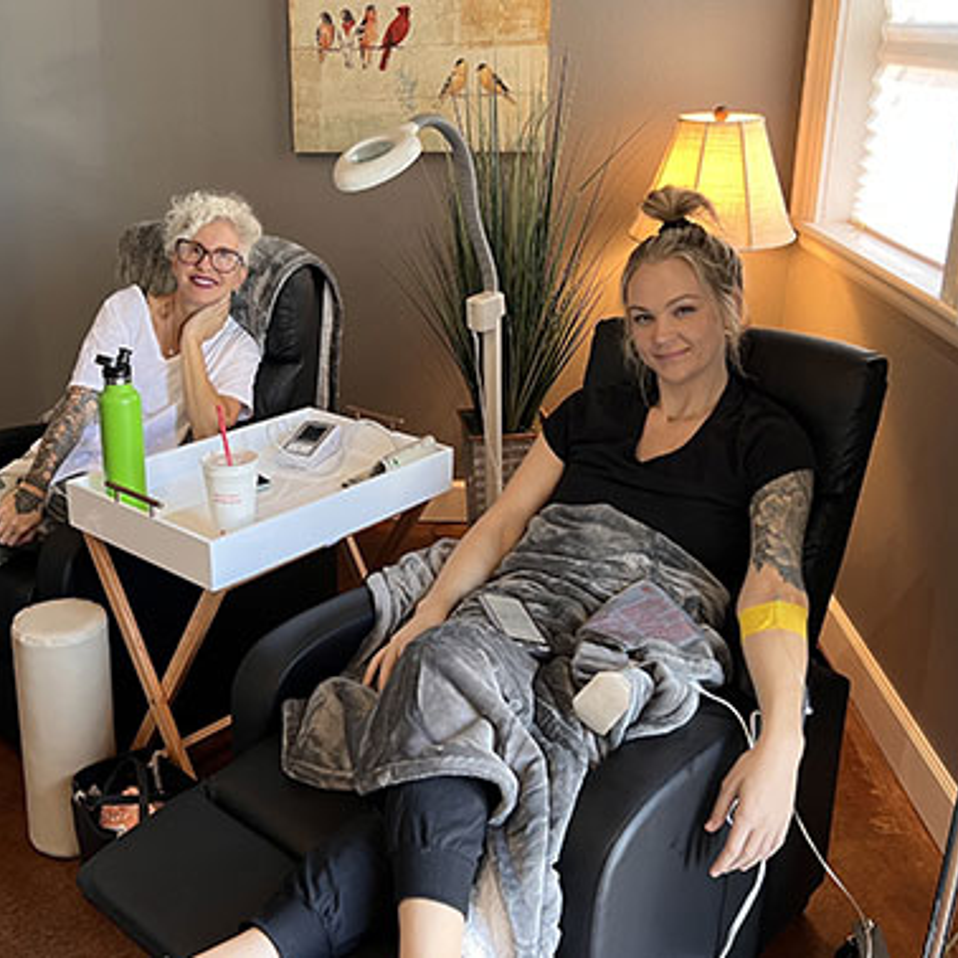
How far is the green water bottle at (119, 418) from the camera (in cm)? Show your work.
Opposite edges: (119, 348), (132, 503)
Physical size ~ 26.2 cm
Size in the image = sqrt((132 - 119)**2 + (503 - 348)**2) = 156 px
Focal length ~ 1170 px
Depth = focal length * physical size / size in the image = 1170 * 26.2 / 156 = 196.5 cm
